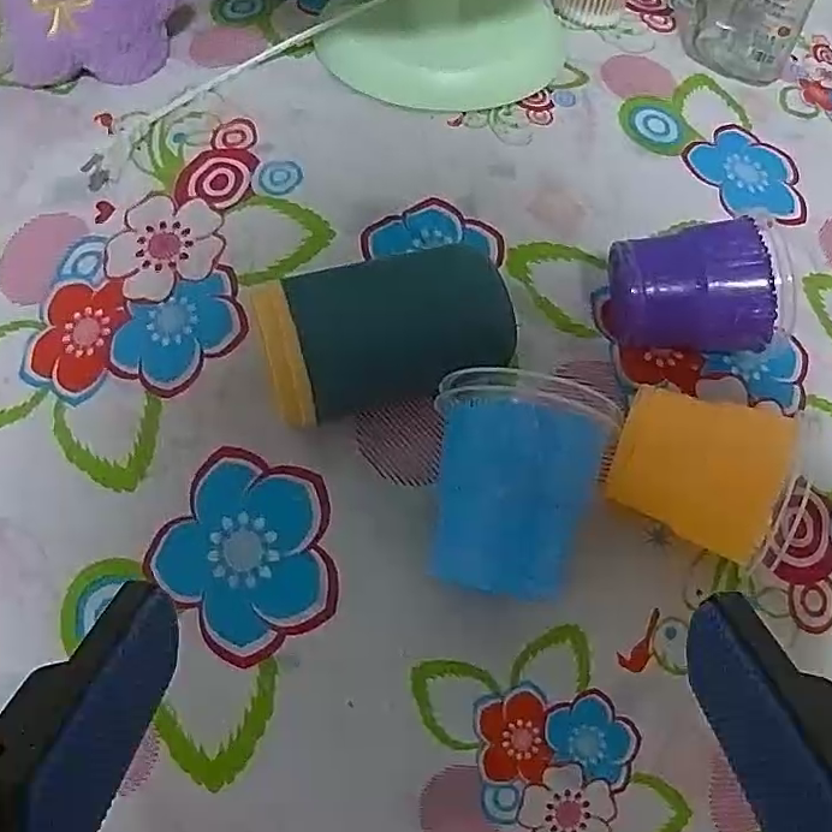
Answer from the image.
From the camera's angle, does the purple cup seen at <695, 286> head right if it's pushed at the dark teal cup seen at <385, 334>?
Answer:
no
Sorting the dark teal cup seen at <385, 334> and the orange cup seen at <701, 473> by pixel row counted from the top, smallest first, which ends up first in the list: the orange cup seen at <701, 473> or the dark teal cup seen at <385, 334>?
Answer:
the dark teal cup
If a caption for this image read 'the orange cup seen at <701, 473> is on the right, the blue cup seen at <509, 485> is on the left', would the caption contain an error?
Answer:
no
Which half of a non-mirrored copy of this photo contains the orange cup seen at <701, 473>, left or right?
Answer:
right
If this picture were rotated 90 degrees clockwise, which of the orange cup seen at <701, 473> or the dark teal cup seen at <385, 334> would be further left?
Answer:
the orange cup
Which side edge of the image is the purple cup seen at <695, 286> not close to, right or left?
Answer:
left
